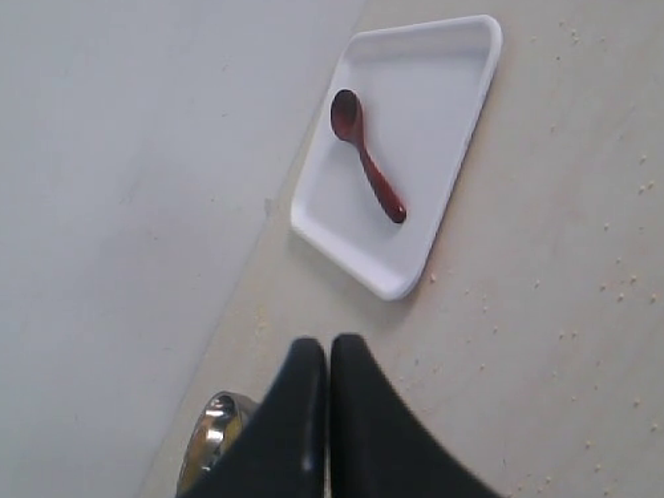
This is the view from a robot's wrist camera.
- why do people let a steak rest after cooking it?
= resting helps the meat hold on to more of its juices when you cut it.
- Which of the tray near (434, 77) and the spot at (291, 53) is at the front, depth-wise?
= tray near (434, 77)
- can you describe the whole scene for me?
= it's a tilted view of a beige speckled surface next to a plain pale wall. a white rectangular tray holds a dark reddish spoon, and a shiny metal object is partly hidden behind the black gripper fingers at the bottom.
- what depth is the spot at (596, 23) at
(in centimetres) Number only.
= 34.4
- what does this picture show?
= a reddish-brown spoon lies in a white tray on a speckled beige surface, with a shiny metal object and dark gripper fingers near the bottom.
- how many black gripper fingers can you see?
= there are two.
